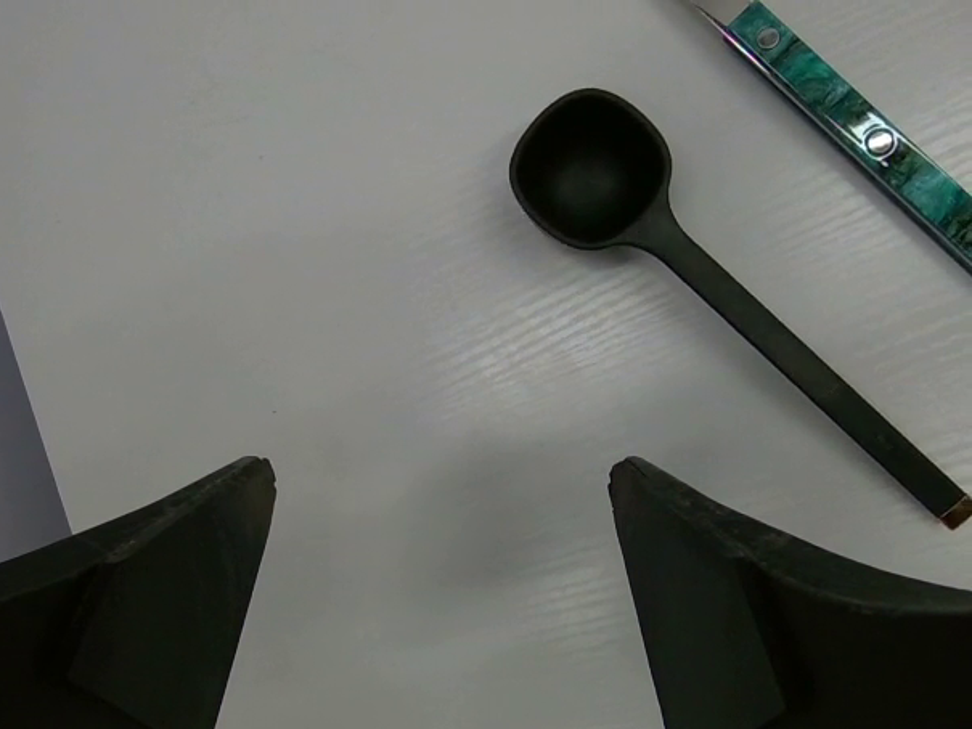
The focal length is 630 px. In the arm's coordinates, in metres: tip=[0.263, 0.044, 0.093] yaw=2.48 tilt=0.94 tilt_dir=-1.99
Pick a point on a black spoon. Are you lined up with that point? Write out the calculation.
Black spoon: pixel (592, 164)
Spot straight below the gripper: (519, 440)
Offset right in the picture ≈ 0.029 m
Offset up in the picture ≈ 0.092 m
Picture right, in the arm's axes = (cos(yaw), sin(yaw)) = (cos(2.48), sin(2.48)) = (-0.789, 0.614)
Picture up, in the arm's axes = (-sin(yaw), cos(yaw)) = (-0.614, -0.789)
Move = offset right × picture right + offset up × picture up = 0.029 × (-0.789, 0.614) + 0.092 × (-0.614, -0.789) = (-0.079, -0.055) m
New position = tip + move = (0.263, 0.044) + (-0.079, -0.055) = (0.184, -0.011) m
Length of the move = √((-0.079)² + (-0.055)²) = 0.096 m
Lined up (within 0.02 m)? 0.096 ≥ 0.02, so no
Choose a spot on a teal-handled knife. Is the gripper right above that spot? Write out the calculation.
Teal-handled knife: pixel (863, 132)
Spot straight below the gripper: (519, 440)
Offset right in the picture ≈ 0.109 m
Offset up in the picture ≈ 0.094 m
Picture right, in the arm's axes = (cos(yaw), sin(yaw)) = (cos(2.48), sin(2.48)) = (-0.789, 0.614)
Picture up, in the arm's axes = (-sin(yaw), cos(yaw)) = (-0.614, -0.789)
Move = offset right × picture right + offset up × picture up = 0.109 × (-0.789, 0.614) + 0.094 × (-0.614, -0.789) = (-0.144, -0.007) m
New position = tip + move = (0.263, 0.044) + (-0.144, -0.007) = (0.119, 0.037) m
Length of the move = √((-0.144)² + (-0.007)²) = 0.144 m
Lined up (within 0.02 m)? 0.144 ≥ 0.02, so no
